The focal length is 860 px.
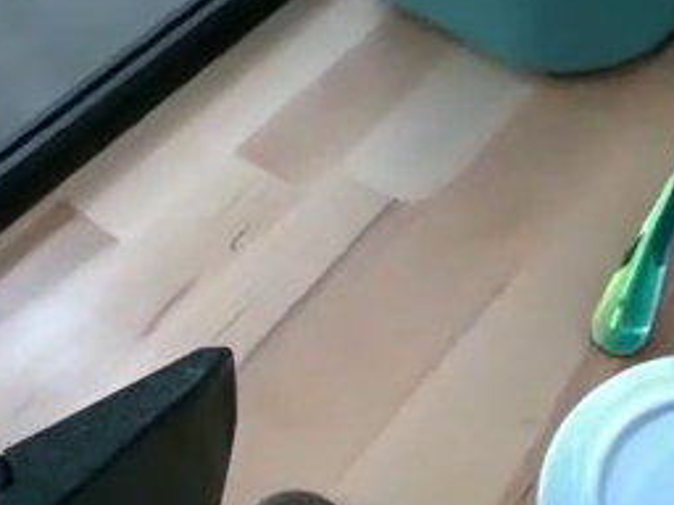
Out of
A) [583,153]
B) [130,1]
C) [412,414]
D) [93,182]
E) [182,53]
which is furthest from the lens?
[130,1]

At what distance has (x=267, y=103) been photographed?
35.2cm

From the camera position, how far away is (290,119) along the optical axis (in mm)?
341

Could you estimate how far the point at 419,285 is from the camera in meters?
0.272

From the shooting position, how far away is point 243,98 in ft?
1.175

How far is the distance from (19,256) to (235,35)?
0.131 m

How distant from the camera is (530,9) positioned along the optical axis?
0.933 ft

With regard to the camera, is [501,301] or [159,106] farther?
[159,106]

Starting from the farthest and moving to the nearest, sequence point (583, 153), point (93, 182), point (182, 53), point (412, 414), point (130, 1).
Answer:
point (130, 1), point (182, 53), point (93, 182), point (583, 153), point (412, 414)

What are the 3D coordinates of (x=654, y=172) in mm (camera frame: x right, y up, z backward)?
(105, 27, -272)

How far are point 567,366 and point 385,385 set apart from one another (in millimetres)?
53

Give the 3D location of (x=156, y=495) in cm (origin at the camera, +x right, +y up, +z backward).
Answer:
(-1.7, -2.4, -8.7)

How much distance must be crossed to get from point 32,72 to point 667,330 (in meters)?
2.092

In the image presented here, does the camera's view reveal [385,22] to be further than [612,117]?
Yes

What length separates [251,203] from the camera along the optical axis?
0.317 m

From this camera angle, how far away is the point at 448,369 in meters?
0.249

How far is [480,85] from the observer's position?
1.058 feet

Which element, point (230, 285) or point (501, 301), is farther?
point (230, 285)

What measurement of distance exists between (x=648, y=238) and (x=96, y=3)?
2.199 metres

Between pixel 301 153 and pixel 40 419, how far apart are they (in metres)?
0.128

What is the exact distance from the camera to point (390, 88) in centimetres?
33.6

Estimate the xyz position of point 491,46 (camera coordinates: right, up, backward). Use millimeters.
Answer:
(59, 79, -319)

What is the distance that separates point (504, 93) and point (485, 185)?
4.7 centimetres
